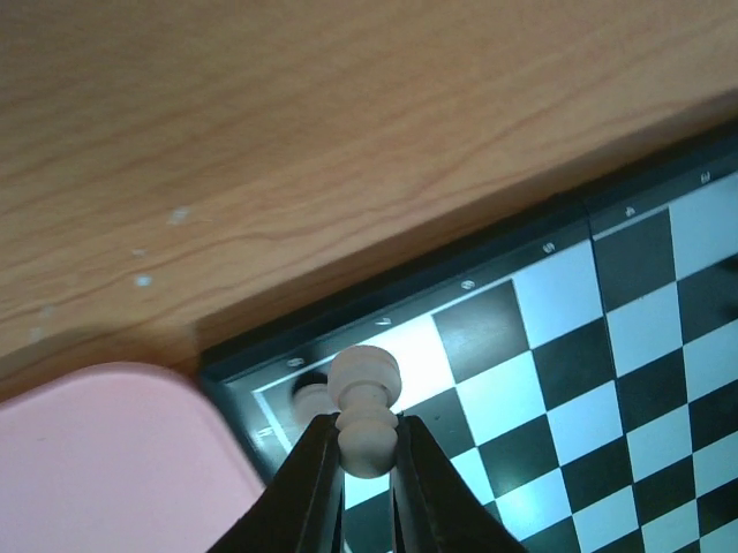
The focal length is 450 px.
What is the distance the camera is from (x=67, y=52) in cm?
12.1

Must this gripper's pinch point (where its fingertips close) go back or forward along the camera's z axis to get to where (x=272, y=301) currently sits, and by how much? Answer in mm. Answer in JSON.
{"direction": "forward", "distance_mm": 62}

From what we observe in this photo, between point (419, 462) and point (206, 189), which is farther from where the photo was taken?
point (206, 189)

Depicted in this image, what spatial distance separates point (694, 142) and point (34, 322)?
23.9 cm

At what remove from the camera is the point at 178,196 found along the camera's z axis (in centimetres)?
13.9

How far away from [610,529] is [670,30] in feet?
0.71

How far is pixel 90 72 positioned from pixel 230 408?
0.11m

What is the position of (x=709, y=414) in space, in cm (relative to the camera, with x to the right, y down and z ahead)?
(15.8, 6.2, 20.4)

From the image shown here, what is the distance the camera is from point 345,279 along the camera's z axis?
6.32 inches

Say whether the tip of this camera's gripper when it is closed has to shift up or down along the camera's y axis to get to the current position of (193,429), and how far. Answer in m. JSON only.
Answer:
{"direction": "down", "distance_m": 0.020}

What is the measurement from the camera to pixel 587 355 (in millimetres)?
176

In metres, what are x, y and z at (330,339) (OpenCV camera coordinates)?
(-0.011, 0.020, 0.149)

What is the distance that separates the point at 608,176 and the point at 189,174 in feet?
0.48

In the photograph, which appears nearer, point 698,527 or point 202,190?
point 202,190

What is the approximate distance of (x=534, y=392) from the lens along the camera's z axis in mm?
176

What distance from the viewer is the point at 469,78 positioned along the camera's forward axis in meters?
0.15

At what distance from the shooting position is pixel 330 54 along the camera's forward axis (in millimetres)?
136

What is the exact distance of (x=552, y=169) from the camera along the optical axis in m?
0.17

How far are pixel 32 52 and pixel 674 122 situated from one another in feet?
0.70

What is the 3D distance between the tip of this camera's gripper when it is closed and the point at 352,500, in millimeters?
93

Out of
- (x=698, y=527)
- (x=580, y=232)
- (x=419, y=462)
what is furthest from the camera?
(x=698, y=527)

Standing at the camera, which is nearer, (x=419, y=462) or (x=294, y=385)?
(x=419, y=462)

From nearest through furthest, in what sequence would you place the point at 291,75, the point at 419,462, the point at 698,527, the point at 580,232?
1. the point at 419,462
2. the point at 291,75
3. the point at 580,232
4. the point at 698,527

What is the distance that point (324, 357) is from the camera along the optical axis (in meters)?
0.15

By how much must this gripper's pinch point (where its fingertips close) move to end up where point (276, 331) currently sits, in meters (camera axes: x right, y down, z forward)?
(-0.030, -0.017, 0.054)

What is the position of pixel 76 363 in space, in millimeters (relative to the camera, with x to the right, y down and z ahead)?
(-96, 28, 148)

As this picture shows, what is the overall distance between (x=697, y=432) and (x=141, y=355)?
240 millimetres
